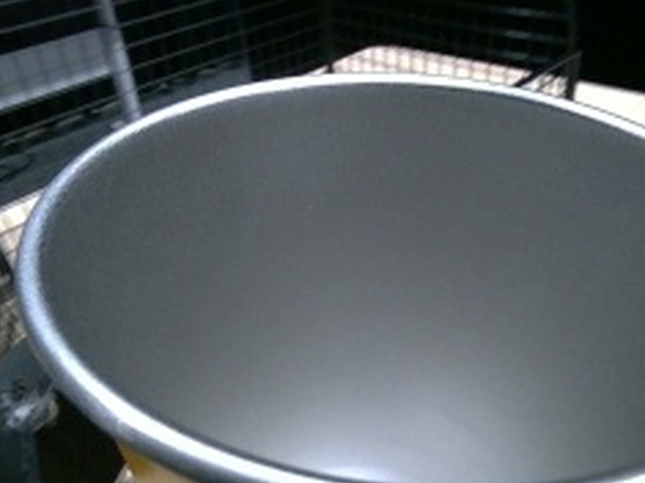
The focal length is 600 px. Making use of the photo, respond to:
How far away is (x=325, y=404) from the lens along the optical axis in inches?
4.71

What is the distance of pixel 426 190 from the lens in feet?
0.317

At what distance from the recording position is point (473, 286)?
10.0cm

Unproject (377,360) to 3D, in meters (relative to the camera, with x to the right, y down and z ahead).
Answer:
(0.011, 0.023, 0.115)

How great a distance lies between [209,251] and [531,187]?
49 millimetres

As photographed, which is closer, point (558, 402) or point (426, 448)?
point (558, 402)

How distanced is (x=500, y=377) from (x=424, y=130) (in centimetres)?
4.4

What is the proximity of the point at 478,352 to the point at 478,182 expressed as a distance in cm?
3.0

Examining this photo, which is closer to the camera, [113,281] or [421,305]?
[113,281]

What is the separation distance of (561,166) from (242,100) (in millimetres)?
46

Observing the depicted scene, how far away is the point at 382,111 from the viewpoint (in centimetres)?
9.1

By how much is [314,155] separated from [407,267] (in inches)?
1.02

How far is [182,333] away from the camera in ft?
0.292

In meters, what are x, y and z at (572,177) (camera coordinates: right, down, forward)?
(0.035, -0.009, 0.083)

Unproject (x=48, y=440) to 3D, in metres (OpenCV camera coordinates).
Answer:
(-0.031, 0.022, 0.066)

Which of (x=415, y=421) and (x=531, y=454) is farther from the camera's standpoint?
(x=415, y=421)

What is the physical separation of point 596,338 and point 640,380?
0.010m

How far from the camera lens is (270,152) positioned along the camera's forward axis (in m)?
0.090

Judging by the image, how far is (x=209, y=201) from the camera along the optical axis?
86mm

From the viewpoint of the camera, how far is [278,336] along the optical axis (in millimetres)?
105

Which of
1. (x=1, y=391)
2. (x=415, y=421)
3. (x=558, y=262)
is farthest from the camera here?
(x=415, y=421)

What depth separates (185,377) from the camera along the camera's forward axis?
0.093m

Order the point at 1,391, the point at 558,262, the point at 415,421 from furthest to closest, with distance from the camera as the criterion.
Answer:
the point at 415,421 → the point at 558,262 → the point at 1,391
